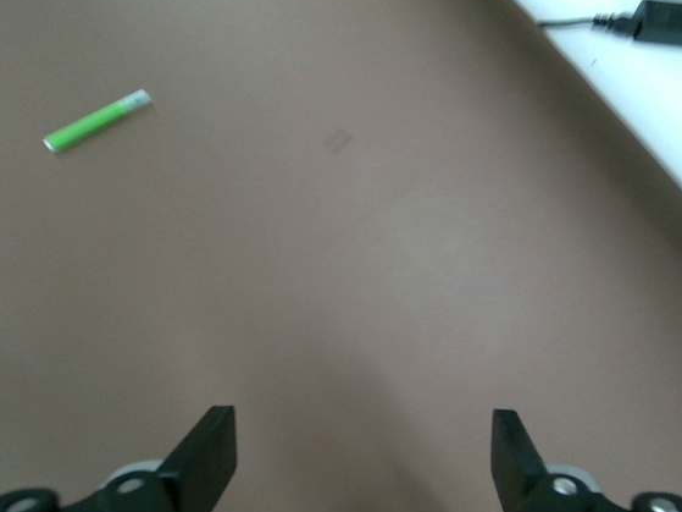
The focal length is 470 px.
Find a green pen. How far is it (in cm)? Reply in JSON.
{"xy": [77, 132], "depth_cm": 56.9}
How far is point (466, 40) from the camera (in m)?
0.566
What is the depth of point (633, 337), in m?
0.503
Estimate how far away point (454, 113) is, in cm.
55.3
